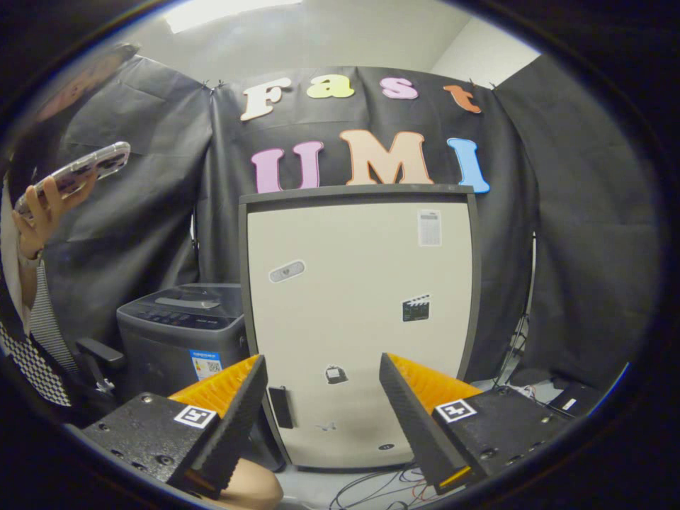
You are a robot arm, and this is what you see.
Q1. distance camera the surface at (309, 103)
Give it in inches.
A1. Around 31.1 inches.

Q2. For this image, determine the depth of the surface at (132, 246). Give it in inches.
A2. Around 20.5 inches.

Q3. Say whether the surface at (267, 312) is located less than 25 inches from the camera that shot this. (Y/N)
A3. Y.

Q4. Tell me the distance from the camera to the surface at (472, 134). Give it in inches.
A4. Around 29.7 inches.

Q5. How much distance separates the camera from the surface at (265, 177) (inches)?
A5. Around 32.8 inches.

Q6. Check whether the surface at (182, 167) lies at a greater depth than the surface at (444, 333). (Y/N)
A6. Y.

